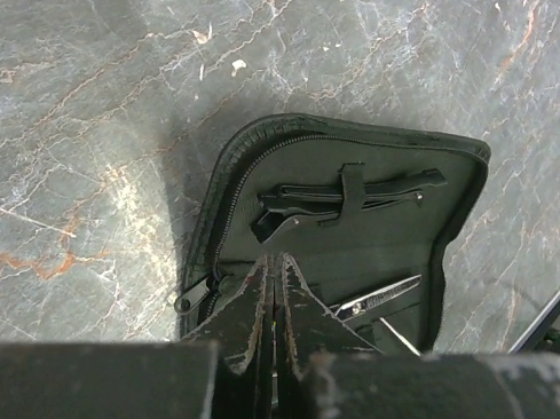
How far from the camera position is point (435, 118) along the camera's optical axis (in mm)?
348

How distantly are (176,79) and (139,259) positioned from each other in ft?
0.303

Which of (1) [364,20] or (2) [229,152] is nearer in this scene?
(2) [229,152]

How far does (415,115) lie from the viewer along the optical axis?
334mm

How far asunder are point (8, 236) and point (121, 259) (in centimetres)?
5.0

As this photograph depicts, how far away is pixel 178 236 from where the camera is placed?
0.235m

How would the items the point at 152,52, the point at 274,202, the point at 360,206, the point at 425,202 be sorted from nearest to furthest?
the point at 152,52
the point at 274,202
the point at 360,206
the point at 425,202

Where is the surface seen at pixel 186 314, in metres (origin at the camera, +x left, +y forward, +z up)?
(0.050, 0.240, -0.056)

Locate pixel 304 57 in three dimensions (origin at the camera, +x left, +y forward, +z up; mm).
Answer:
(-14, 269, 91)

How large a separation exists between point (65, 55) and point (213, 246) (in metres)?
0.113

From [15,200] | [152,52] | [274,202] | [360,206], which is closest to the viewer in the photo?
[15,200]

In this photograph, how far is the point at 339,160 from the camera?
259mm

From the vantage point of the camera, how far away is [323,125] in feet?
0.779

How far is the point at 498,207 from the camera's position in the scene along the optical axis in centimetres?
41.7

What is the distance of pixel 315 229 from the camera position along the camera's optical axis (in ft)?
0.897

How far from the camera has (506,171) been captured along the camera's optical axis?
41.8cm

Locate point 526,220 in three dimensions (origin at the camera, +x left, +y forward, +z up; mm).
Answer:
(-248, 448, -11)

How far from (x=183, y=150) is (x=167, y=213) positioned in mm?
33

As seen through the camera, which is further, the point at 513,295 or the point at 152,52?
the point at 513,295

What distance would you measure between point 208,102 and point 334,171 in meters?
0.081

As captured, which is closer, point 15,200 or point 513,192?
point 15,200

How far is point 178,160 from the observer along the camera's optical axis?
0.757 ft

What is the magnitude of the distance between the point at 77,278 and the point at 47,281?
0.041 ft
